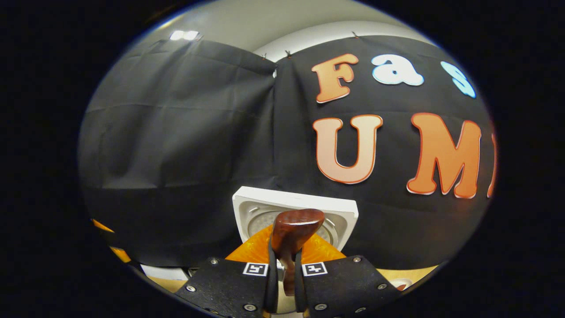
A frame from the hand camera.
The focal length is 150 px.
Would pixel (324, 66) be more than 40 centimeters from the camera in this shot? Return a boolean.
True
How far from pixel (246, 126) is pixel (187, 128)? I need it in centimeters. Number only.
37.0
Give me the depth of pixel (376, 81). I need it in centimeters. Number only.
39.7
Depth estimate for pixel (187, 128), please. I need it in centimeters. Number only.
56.6
